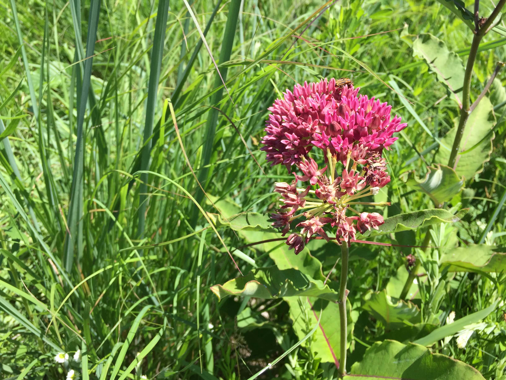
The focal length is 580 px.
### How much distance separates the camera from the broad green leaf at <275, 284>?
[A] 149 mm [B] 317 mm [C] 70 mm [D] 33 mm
[B]

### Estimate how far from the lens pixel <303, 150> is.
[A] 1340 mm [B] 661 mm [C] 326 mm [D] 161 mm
[C]

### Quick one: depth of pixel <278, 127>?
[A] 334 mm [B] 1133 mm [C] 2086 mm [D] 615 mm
[A]

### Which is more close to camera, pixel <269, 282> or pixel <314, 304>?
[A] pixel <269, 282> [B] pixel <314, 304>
[A]

